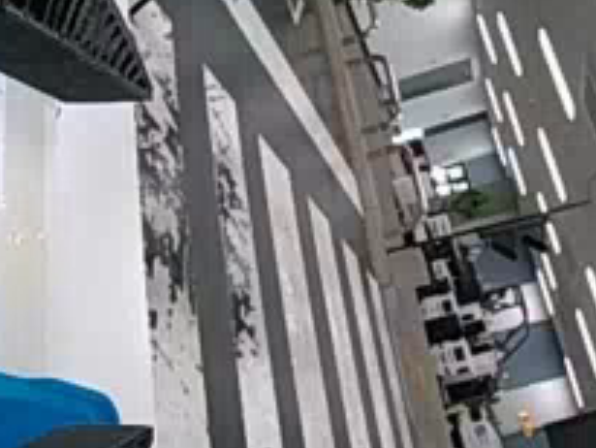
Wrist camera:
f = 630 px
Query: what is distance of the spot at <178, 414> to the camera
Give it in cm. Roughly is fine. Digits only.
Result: 221
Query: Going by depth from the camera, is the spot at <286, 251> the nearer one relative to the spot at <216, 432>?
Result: no
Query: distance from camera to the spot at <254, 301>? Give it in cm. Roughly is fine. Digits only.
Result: 322
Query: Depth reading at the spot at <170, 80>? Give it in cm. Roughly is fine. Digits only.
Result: 304
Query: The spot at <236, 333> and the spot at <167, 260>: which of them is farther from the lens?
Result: spot at <236, 333>
